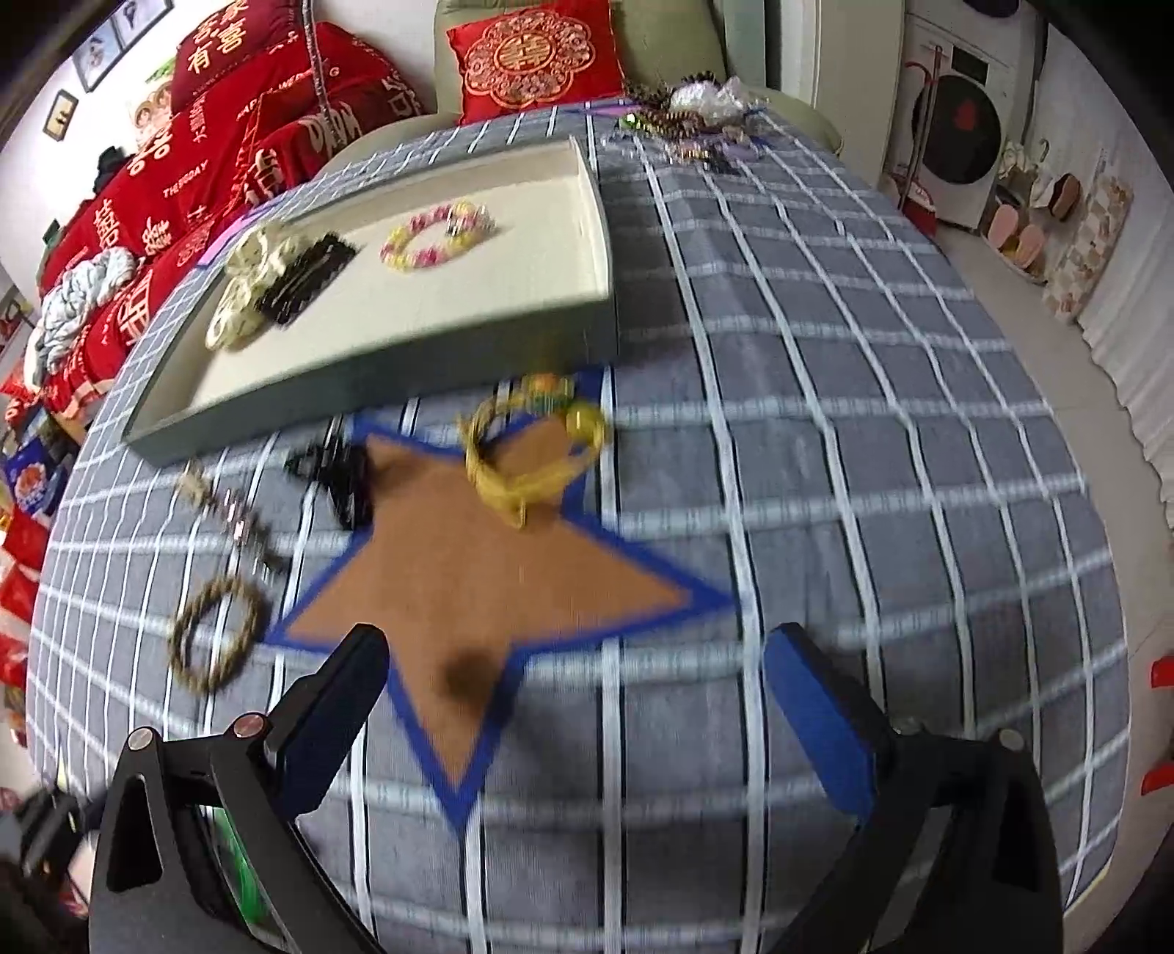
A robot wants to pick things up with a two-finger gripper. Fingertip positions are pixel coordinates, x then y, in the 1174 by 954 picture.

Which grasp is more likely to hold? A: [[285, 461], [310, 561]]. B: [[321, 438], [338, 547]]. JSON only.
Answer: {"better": "B", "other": "slips"}

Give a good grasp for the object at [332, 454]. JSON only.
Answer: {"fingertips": [[289, 485], [390, 471]]}

